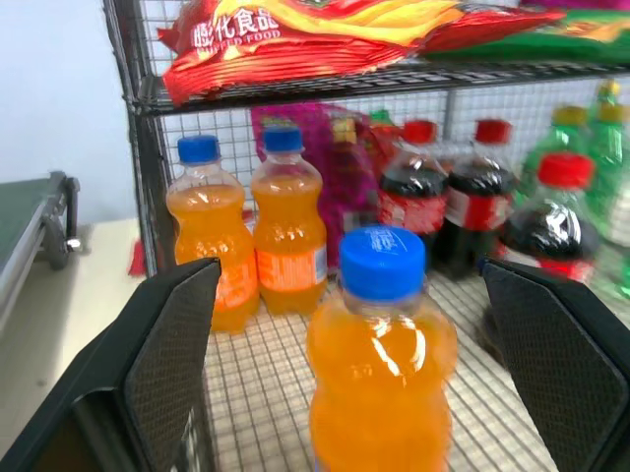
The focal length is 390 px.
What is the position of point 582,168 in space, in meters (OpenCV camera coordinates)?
(0.168, -0.043, 0.241)

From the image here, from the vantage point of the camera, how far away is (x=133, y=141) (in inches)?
5.51

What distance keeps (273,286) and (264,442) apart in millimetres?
132

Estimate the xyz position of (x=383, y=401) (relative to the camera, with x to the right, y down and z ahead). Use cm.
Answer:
(2.5, 6.0, 14.1)

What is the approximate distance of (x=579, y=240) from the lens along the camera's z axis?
25.1cm

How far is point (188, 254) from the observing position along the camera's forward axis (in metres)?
0.308

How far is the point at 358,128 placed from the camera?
1.379 feet

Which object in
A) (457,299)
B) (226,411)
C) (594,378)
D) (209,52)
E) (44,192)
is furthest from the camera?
(44,192)

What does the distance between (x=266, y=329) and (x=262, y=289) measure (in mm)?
36

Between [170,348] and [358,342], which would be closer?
[170,348]

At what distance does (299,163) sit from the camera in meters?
0.320

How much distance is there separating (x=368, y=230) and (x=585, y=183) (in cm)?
18.5

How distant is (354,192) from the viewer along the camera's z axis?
1.330 feet

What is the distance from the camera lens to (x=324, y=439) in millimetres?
163

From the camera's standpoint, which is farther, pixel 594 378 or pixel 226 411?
pixel 226 411

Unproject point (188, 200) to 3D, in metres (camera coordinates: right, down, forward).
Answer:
(-0.094, -0.028, 0.290)

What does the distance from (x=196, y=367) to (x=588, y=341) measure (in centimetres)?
7.4

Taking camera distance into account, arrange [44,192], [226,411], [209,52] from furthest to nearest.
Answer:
1. [44,192]
2. [226,411]
3. [209,52]

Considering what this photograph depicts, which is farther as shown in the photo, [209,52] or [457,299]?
[457,299]

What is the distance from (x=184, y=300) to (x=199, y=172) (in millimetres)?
233

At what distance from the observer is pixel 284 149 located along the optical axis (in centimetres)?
30.7

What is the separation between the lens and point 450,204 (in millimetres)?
363

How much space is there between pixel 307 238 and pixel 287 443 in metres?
0.156
